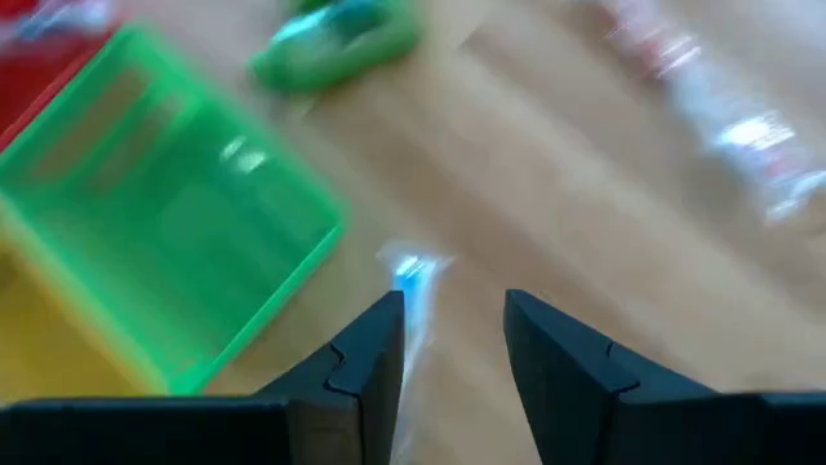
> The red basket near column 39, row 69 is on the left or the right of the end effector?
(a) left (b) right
a
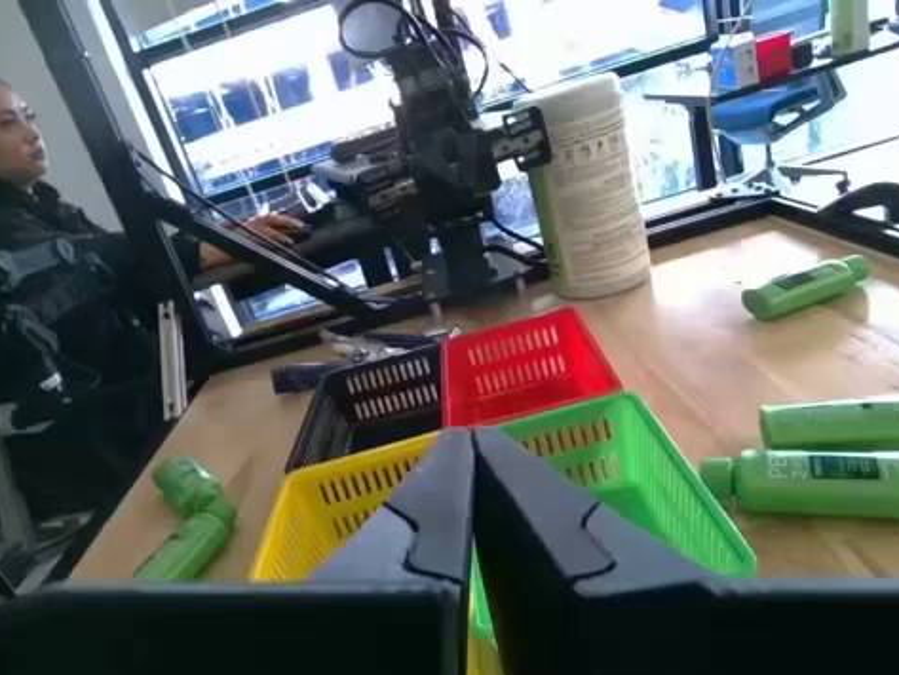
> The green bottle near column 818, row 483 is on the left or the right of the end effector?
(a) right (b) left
a
